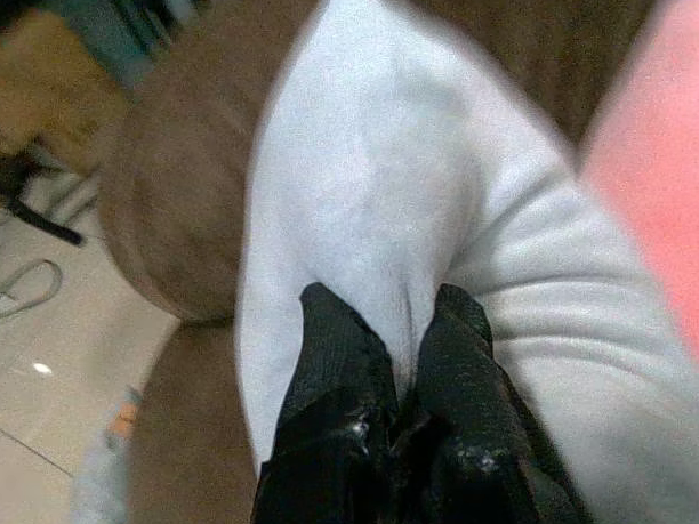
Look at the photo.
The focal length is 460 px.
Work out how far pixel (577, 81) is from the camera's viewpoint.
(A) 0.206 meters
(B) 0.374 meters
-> B
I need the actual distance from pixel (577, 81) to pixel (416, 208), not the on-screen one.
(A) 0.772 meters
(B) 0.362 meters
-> B
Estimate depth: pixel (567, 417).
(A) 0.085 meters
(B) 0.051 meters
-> A
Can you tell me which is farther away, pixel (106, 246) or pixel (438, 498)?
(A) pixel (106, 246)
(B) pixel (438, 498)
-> A
